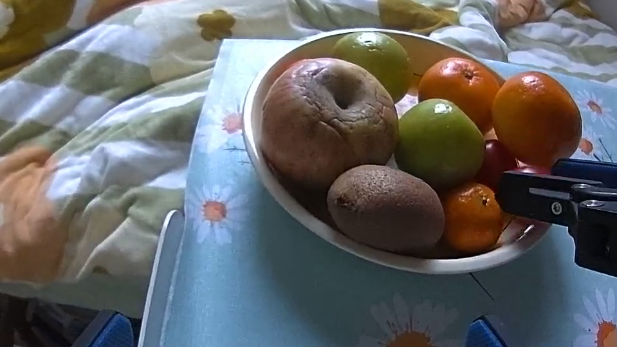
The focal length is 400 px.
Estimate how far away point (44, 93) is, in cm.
52.1
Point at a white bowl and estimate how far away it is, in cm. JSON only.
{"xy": [520, 238], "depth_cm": 18.0}
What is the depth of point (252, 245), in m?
0.209
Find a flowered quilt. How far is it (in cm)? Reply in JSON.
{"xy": [19, 145], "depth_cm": 48.9}
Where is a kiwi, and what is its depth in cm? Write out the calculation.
Location: (380, 206)
Edge pixels: (376, 248), (396, 169)
Span in pixels = √((396 − 376)² + (248 − 169)²) = 81 px
Physical span ≈ 3.5 cm
Depth = focal length × physical span ÷ span in pixels = 400 × 3.5 ÷ 81 = 17.3 cm
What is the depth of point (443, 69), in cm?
23.1
